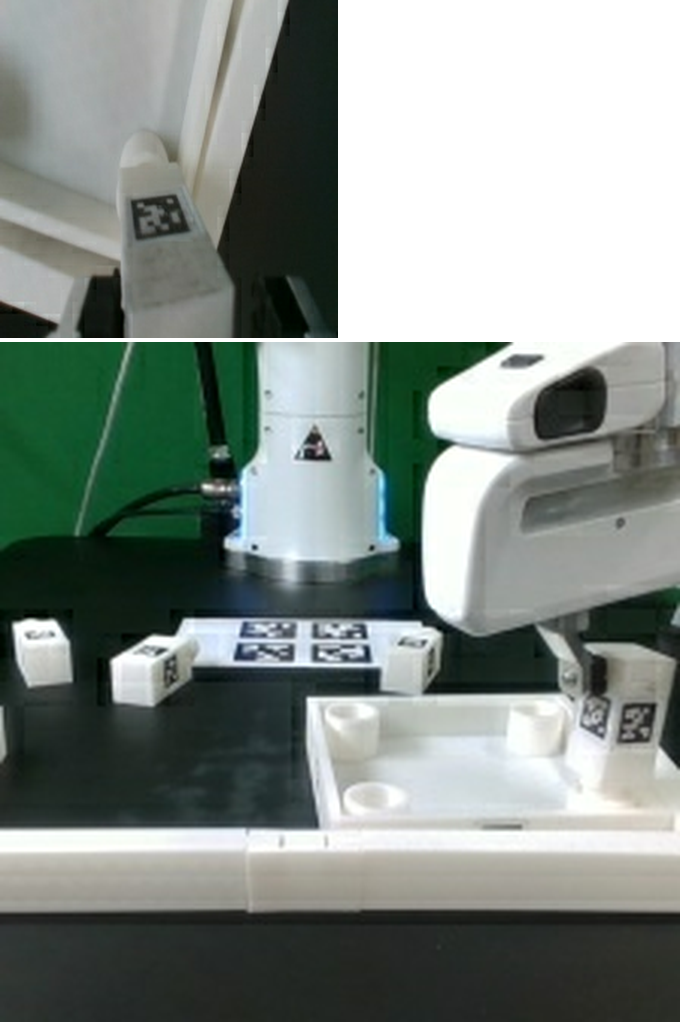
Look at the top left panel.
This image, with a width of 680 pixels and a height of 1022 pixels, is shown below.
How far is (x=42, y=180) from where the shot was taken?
153 mm

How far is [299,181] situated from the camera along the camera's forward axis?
0.589 feet

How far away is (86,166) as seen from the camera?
6.12 inches

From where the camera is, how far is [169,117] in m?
0.156

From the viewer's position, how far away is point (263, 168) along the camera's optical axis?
0.174 m

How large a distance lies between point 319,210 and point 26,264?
204 millimetres

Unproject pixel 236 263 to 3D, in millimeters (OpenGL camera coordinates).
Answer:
(51, -43, -187)

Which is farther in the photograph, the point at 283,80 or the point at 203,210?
the point at 283,80

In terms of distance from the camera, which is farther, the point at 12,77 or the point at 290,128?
the point at 290,128

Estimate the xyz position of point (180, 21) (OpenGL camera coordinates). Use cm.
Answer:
(0.5, 5.0, -14.5)

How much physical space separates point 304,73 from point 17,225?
0.617 ft

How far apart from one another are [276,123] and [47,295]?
0.526 ft

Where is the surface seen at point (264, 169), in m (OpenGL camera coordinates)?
(0.068, -0.001, -0.174)

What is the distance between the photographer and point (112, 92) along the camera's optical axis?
5.85 inches

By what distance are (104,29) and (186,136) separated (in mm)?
60

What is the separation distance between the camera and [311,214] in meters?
0.187

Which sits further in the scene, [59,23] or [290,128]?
[290,128]

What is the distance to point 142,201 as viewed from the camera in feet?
0.354

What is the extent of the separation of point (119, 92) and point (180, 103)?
0.127 ft

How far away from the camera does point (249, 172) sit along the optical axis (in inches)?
6.82

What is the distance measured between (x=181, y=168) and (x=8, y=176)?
0.104 m
